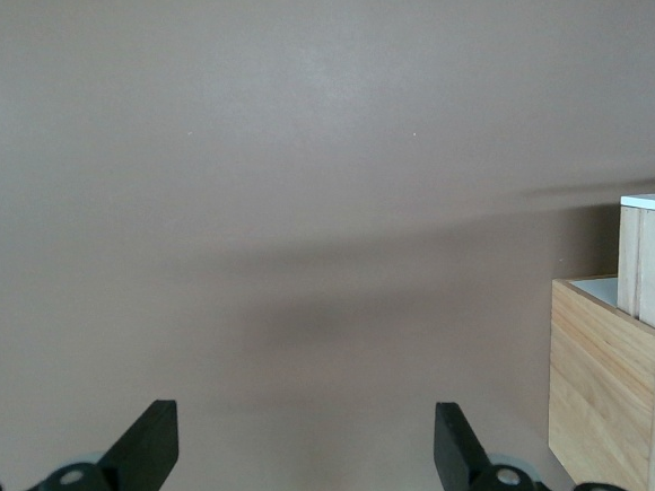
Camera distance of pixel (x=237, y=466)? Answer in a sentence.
That's 25.1 inches.

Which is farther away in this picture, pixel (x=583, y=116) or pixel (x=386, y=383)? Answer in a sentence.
Pixel (x=386, y=383) is the more distant one.

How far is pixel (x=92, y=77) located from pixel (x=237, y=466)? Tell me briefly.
21.9 inches or so.

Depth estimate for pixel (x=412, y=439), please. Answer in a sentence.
It's 24.7 inches away.

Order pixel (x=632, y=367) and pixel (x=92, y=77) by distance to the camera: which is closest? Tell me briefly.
Should be pixel (x=632, y=367).

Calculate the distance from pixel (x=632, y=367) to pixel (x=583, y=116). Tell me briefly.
Straight line: 11.7 inches.

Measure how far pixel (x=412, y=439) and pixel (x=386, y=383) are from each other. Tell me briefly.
3.9 inches

